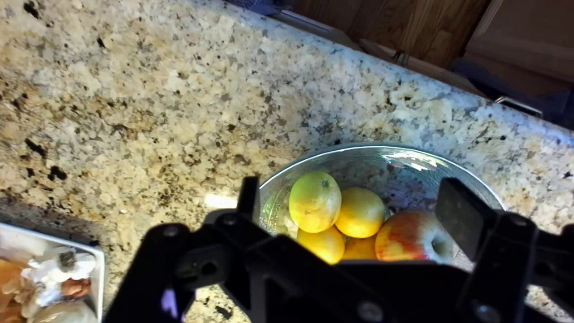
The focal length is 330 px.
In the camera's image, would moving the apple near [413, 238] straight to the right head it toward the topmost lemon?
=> no
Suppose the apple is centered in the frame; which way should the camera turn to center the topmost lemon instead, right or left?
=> left
